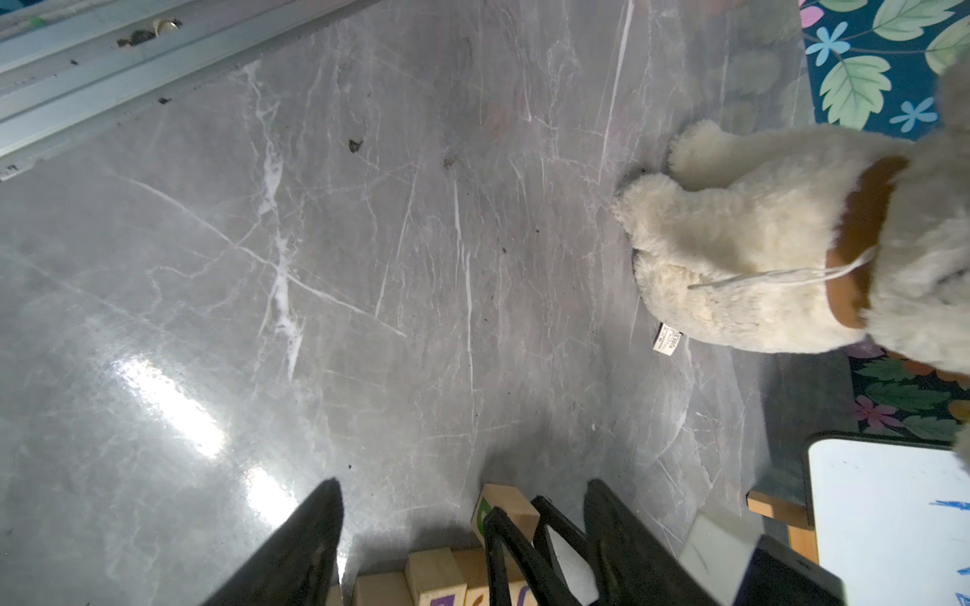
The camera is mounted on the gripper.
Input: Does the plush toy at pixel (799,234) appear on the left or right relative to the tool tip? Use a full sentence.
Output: Relative to the gripper, the plush toy at pixel (799,234) is on the right.
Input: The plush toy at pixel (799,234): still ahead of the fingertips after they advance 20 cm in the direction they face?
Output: No.
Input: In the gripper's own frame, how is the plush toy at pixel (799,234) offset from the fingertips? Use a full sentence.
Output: The fingertips will meet the plush toy at pixel (799,234) after a gripper-frame move of 16.9 cm right, 4.0 cm up and 10.7 cm forward.
